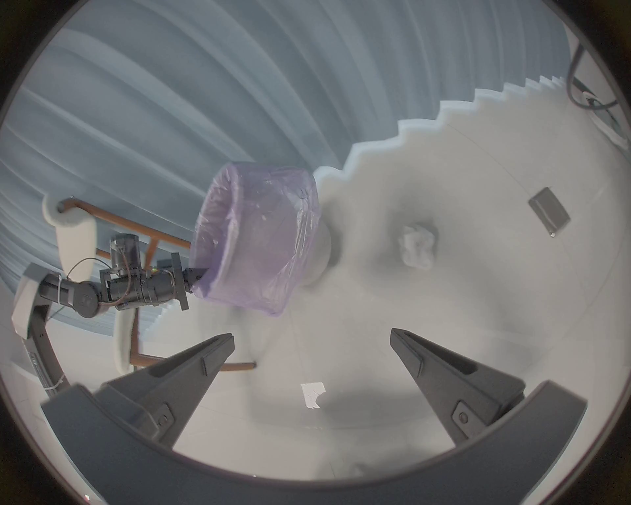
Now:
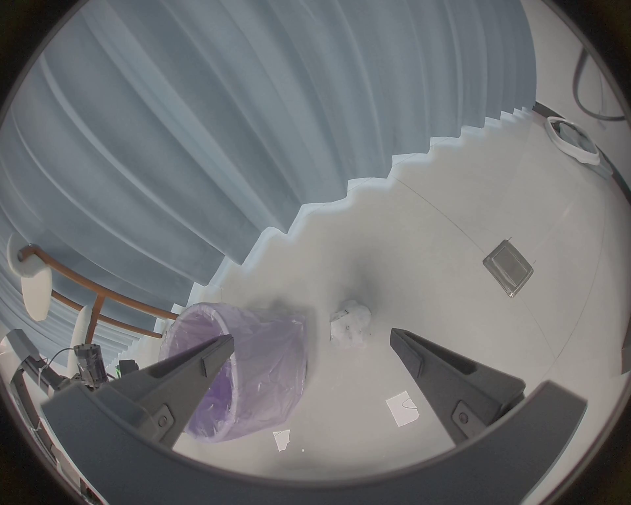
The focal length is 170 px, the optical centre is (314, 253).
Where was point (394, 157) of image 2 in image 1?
[442, 102]
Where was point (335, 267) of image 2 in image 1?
[393, 197]
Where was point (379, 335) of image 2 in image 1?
[440, 257]
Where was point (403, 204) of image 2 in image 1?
[454, 144]
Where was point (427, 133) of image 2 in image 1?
[472, 83]
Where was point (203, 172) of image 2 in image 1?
[260, 108]
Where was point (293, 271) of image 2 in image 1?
[350, 204]
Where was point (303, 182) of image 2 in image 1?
[357, 119]
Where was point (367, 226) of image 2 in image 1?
[422, 161]
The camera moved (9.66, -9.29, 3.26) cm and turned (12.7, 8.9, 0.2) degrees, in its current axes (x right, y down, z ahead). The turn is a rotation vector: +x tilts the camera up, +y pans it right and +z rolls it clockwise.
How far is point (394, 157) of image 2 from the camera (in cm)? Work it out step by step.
Same point in image 1: (442, 102)
Lens distortion: too large to triangulate
Estimated depth ≈ 56.2 cm
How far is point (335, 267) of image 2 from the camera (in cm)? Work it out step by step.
Same point in image 1: (393, 197)
Lens distortion: too large to triangulate
Estimated depth ≈ 47.6 cm
